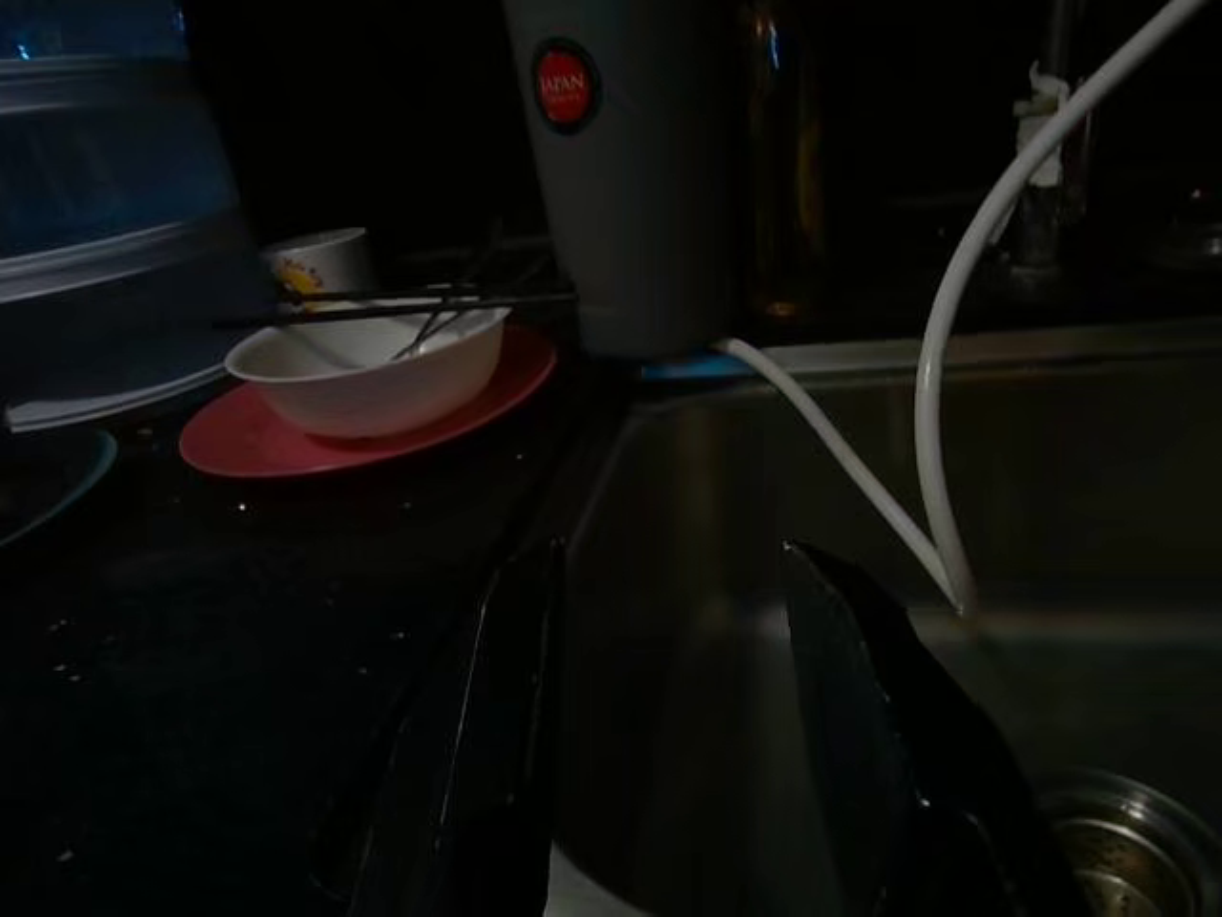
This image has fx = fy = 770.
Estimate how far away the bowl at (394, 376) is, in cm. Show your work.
Real size ≈ 12.1 cm
Edge pixels: (256, 387), (494, 369)
Size in the image = √((494 - 256)² + (387 - 369)²) = 239 px
Depth = focal length · real size / size in the image = 770 · 12.1 / 239 = 39.0 cm
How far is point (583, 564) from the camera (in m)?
0.372
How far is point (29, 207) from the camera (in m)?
0.500
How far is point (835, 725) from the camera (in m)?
0.086
